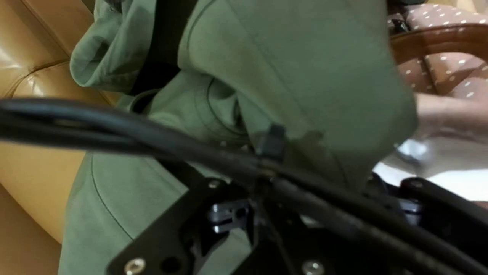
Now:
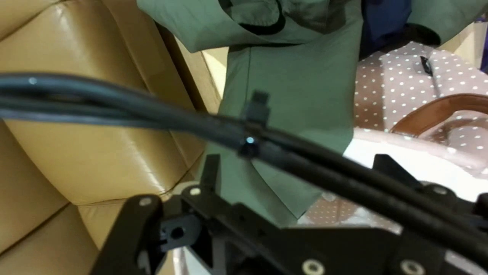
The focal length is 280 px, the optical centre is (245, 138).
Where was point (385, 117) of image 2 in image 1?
hidden
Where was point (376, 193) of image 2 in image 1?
on the gripper
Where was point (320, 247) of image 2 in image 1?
on the gripper
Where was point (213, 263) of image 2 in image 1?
on the gripper
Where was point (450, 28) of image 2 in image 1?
out of view
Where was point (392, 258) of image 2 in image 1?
on the gripper
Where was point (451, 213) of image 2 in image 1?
on the gripper
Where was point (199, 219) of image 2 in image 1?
on the gripper
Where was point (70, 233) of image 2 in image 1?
out of view
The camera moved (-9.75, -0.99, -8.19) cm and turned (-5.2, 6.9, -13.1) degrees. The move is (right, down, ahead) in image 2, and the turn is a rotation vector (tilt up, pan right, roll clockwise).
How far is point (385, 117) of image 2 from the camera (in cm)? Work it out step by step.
In image 1: hidden, so can't triangulate
Depth ≈ 41.4 cm
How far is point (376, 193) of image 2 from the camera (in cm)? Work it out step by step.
In image 1: it moves with the camera, so can't triangulate
Depth ≈ 9.6 cm
